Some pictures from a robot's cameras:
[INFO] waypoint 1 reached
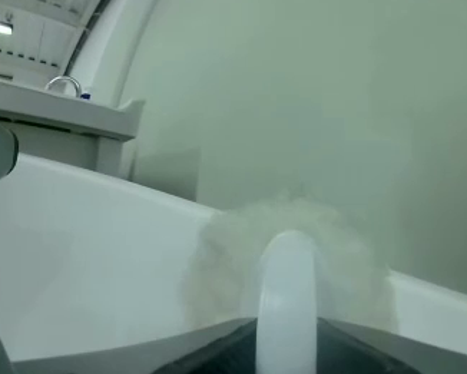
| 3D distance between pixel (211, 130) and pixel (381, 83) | 0.392 m. |
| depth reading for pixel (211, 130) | 0.550 m. |
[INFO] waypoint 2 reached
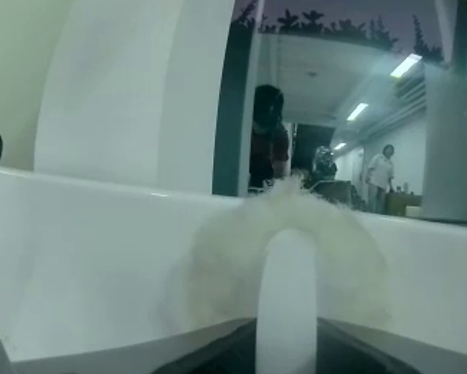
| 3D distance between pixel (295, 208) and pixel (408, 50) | 0.842 m. |
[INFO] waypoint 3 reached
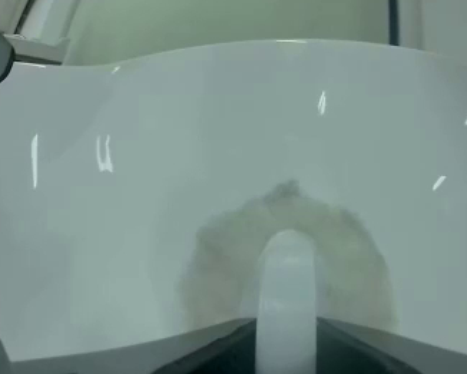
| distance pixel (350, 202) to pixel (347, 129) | 0.054 m. |
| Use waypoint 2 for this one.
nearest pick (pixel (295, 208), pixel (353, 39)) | Pixel (295, 208). |
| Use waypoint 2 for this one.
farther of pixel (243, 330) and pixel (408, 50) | Pixel (408, 50). |
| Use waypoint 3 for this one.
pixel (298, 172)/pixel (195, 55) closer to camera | Pixel (298, 172). |
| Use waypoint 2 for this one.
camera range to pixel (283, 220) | 0.125 m. |
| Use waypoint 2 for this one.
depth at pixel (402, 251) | 0.107 m. |
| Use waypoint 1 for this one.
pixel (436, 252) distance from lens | 0.215 m. |
